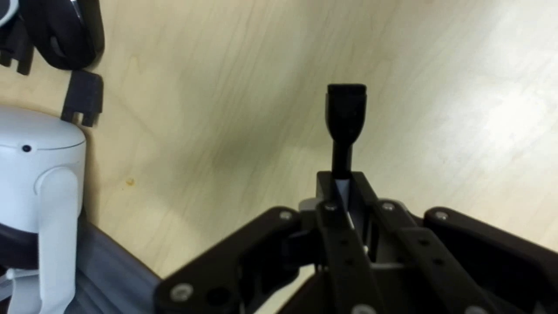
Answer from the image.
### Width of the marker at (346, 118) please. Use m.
Best guess: 0.016 m.

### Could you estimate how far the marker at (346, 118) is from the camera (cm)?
Roughly 15.6 cm from the viewpoint.

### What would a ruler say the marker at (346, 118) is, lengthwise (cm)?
4.8 cm.

